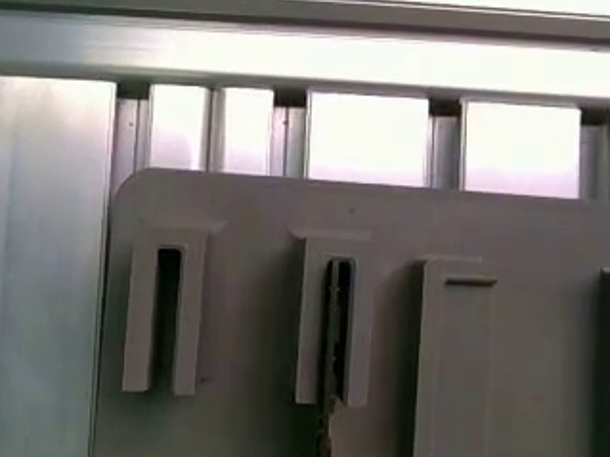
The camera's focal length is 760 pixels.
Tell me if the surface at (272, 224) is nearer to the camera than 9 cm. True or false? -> false
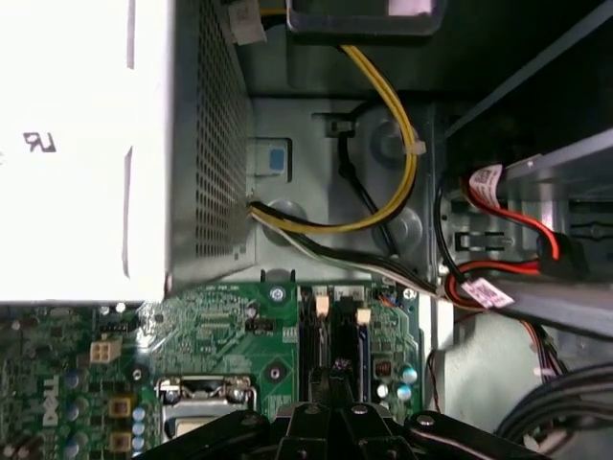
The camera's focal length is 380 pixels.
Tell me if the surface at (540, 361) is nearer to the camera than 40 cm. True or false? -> true
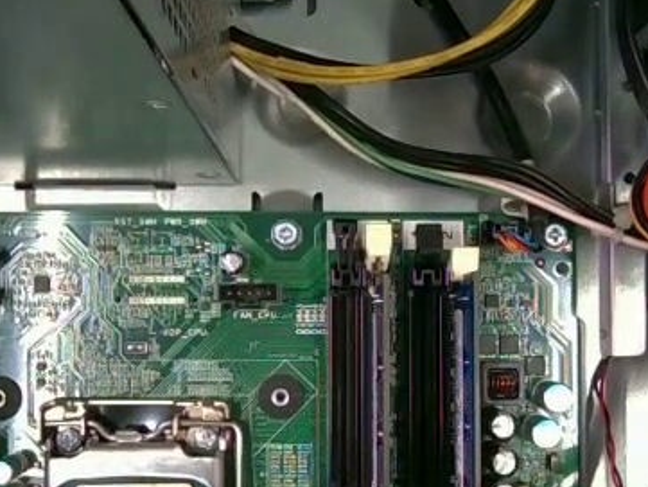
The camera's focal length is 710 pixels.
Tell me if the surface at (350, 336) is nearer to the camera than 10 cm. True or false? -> false
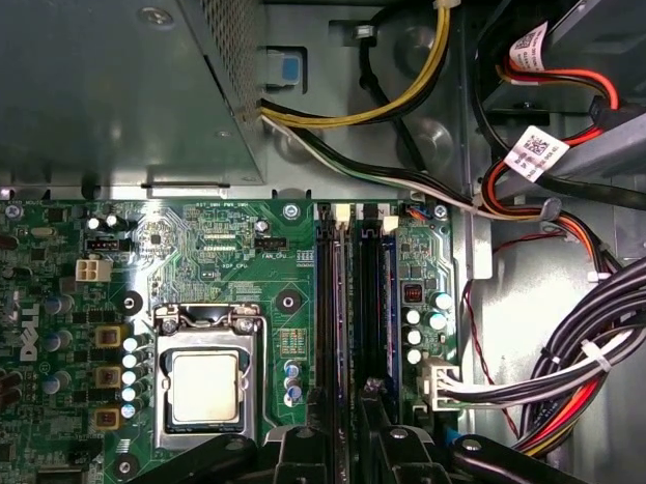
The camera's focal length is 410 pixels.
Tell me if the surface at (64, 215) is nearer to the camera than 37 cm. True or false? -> true
